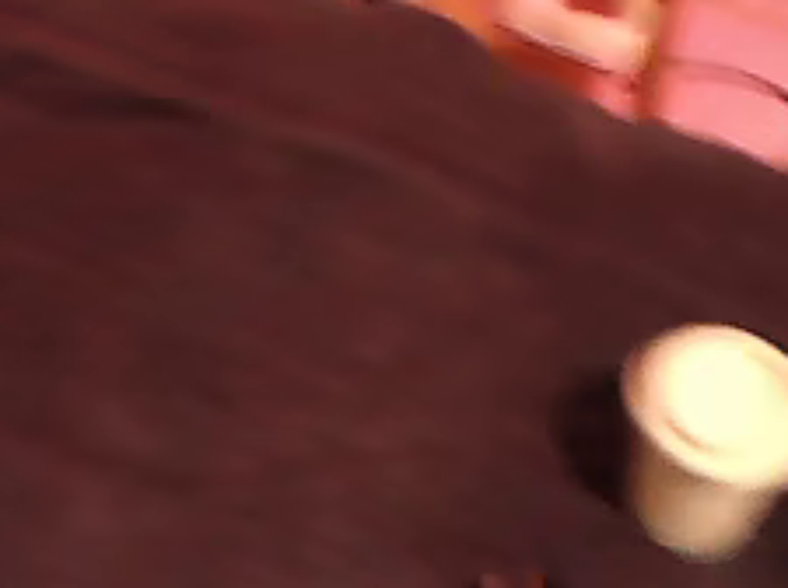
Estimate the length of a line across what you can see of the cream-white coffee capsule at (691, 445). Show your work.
True size ~ 4.5 cm
Endpoints: (632, 505), (783, 354)
Size in pixels = sqrt((783 - 632)**2 + (505 - 354)**2) = 214 px
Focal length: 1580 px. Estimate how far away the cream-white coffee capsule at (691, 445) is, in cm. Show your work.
Depth = focal length * true size / size in pixels = 1580 * 4.5 / 214 = 33.2 cm
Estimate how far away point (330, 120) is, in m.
0.410
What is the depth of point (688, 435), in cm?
31.0
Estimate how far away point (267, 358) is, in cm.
35.8
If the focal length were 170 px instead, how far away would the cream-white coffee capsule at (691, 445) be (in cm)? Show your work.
Depth = focal length * true size / size in pixels = 170 * 4.5 / 214 = 3.6 cm
